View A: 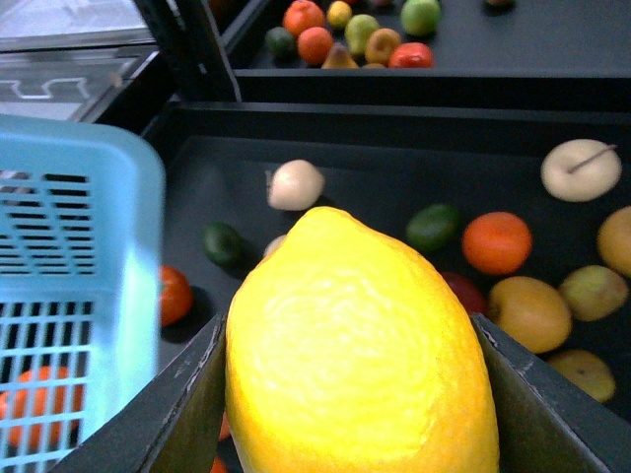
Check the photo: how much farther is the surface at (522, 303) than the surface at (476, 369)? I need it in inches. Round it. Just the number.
14
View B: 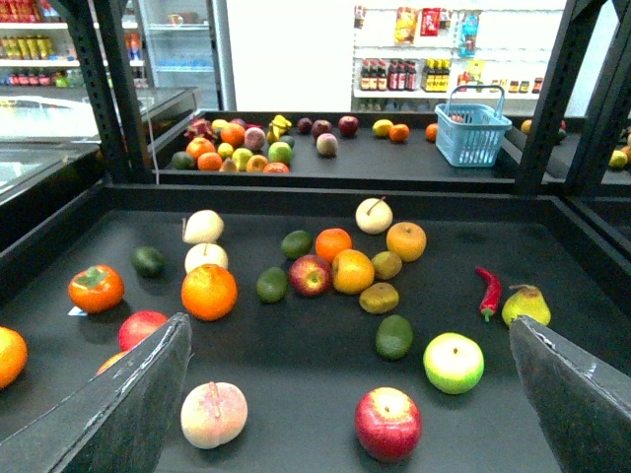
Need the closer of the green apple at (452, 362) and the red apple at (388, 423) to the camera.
red apple
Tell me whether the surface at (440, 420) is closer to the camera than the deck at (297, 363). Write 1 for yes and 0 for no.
1
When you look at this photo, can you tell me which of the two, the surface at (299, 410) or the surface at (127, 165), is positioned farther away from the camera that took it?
surface at (127, 165)
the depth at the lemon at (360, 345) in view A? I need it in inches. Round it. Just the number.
3
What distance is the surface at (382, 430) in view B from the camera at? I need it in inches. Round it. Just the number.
18
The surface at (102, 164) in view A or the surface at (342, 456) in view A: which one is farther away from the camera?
surface at (102, 164) in view A
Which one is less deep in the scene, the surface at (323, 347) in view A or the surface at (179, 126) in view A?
surface at (323, 347) in view A
